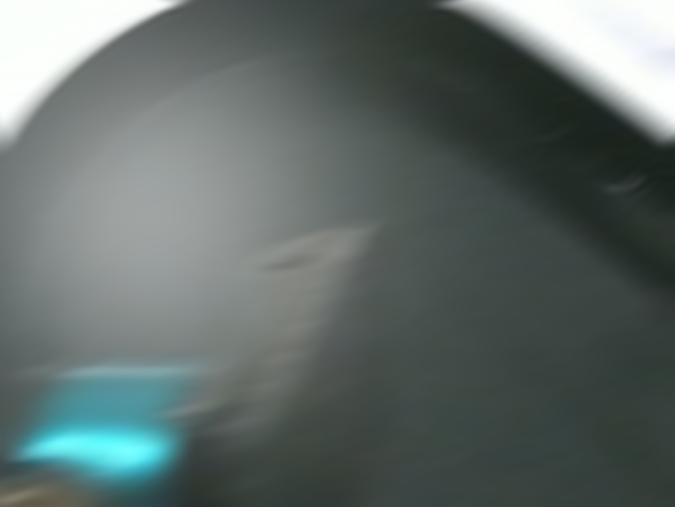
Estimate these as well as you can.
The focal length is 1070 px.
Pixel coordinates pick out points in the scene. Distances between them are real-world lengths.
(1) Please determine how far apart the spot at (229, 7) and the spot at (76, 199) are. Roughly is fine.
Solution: 65 millimetres or so.
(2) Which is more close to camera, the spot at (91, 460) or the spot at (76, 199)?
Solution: Going with the spot at (91, 460).
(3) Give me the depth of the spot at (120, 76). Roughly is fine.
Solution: The camera is 298 millimetres from the spot at (120, 76).
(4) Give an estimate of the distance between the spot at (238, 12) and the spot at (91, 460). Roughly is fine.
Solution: Close to 231 millimetres.
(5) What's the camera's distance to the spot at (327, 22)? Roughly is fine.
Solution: It's about 299 millimetres away.
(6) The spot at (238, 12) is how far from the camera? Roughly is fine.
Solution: That's 296 millimetres.
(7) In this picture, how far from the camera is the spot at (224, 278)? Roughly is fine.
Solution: Roughly 284 millimetres from the viewpoint.
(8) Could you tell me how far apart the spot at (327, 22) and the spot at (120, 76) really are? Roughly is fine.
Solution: It comes to 56 millimetres.
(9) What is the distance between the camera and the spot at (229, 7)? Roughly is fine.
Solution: The camera is 295 millimetres from the spot at (229, 7).
